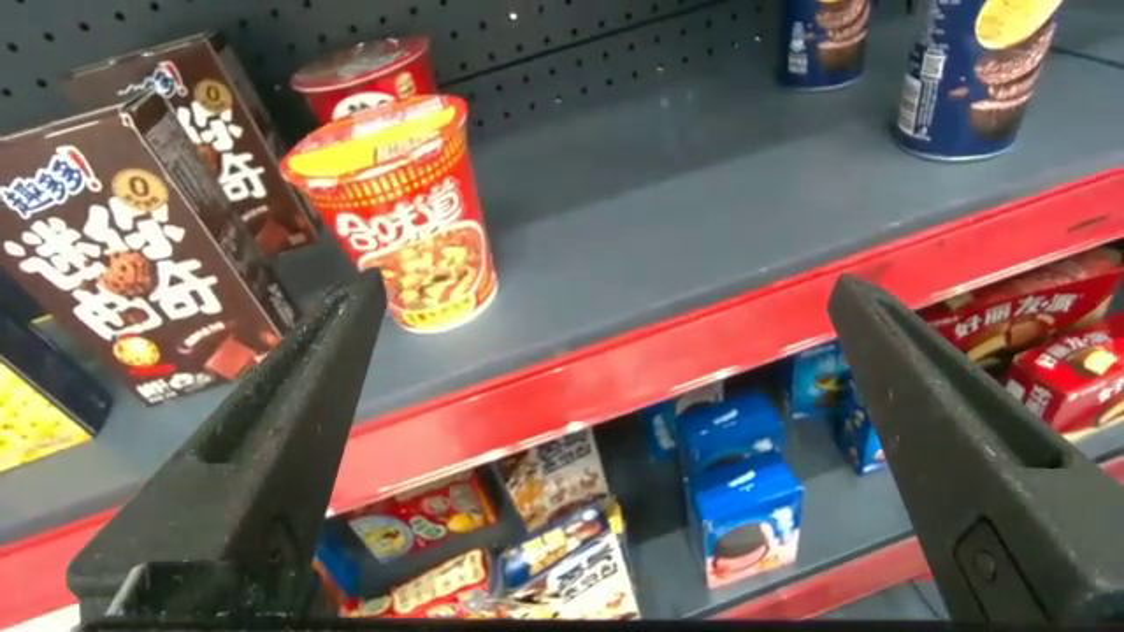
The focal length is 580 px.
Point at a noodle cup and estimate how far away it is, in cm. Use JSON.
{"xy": [396, 209], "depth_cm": 26.0}
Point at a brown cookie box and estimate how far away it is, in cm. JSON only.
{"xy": [122, 246], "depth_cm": 26.2}
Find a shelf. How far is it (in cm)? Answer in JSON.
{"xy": [705, 193], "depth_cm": 38.0}
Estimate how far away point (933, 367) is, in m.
0.094
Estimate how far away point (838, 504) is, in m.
0.608
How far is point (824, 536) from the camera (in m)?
0.586
